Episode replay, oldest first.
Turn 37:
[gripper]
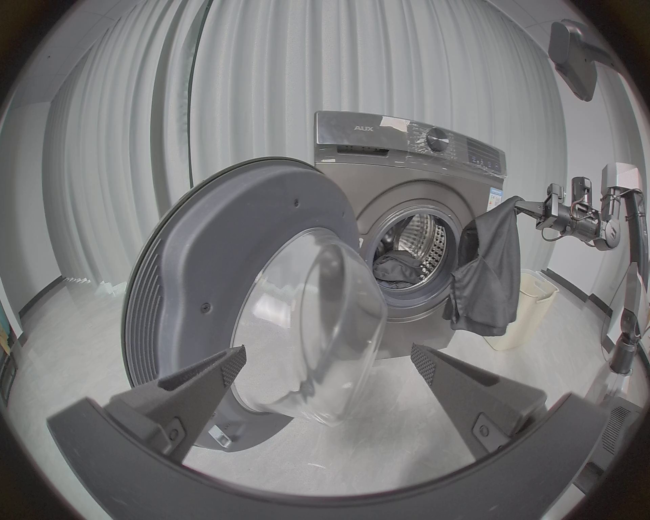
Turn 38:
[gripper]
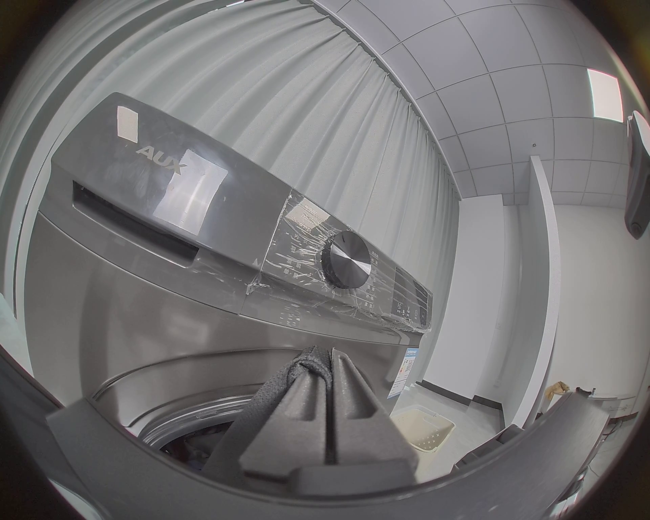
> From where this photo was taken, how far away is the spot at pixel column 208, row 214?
Approx. 10.8 centimetres.
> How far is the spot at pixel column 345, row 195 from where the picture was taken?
Approx. 93.1 centimetres.
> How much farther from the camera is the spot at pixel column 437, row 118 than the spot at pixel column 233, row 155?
Approx. 131.1 centimetres.
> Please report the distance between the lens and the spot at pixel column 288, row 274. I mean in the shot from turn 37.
Approx. 17.0 centimetres.
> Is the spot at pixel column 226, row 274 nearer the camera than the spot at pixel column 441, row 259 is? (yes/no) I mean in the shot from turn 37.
Yes.
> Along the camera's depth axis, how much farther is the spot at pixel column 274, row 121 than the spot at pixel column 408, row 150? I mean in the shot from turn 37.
Approx. 38.4 centimetres.
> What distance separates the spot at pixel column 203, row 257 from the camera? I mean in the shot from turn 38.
Approx. 11.0 centimetres.
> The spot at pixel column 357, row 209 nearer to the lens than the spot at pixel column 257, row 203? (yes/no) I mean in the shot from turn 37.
No.
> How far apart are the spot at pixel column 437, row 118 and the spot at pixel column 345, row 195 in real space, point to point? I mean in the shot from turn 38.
Approx. 177.9 centimetres.
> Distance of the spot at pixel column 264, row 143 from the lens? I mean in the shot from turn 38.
Approx. 64.1 centimetres.
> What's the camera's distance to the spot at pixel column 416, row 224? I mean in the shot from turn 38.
Approx. 139.4 centimetres.
